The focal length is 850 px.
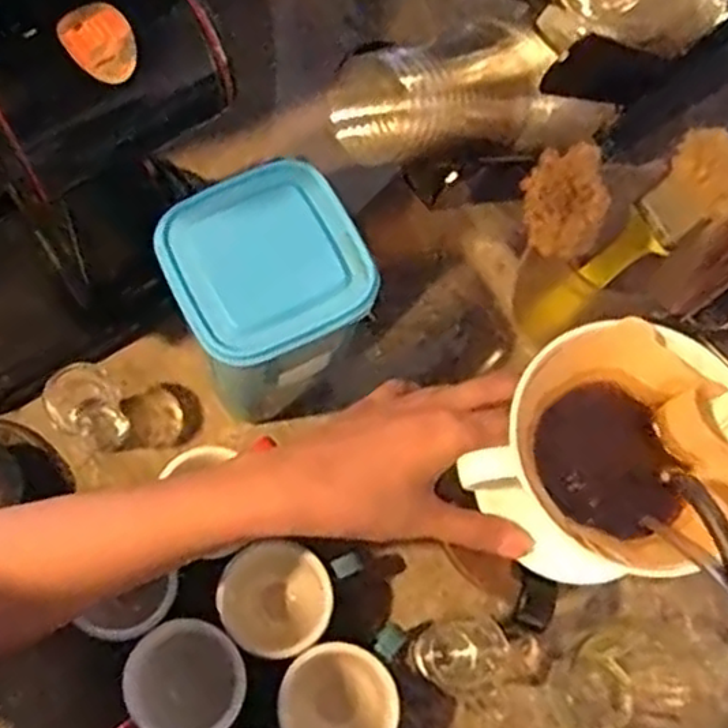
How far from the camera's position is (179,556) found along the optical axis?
1.315 ft

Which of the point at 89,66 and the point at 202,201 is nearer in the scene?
the point at 89,66

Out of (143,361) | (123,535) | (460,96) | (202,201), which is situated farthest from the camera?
(143,361)

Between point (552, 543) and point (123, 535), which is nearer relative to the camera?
point (123, 535)

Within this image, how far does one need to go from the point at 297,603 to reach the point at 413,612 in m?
0.074

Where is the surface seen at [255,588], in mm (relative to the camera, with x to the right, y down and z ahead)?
(-67, 137, 520)

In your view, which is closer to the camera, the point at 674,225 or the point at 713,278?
the point at 674,225

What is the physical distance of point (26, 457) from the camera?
0.545 m

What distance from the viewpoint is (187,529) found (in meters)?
0.398

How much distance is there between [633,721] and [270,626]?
0.220 metres

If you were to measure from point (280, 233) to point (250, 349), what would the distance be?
64 mm

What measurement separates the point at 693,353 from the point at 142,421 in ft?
1.089

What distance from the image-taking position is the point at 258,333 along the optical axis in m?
0.422

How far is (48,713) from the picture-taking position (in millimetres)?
483

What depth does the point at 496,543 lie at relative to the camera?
44.6cm

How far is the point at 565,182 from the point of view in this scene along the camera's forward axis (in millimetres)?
442

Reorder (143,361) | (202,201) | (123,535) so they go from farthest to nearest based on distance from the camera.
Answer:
(143,361), (202,201), (123,535)

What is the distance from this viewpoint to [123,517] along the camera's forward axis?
0.396 meters

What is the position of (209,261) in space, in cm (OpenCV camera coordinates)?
(-8.0, -5.3, 43.2)

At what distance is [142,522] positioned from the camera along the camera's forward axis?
39.5 centimetres

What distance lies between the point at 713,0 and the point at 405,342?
0.895ft

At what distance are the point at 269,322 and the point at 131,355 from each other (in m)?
0.183

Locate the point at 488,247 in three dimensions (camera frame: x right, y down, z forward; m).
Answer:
(0.089, -0.085, 0.629)
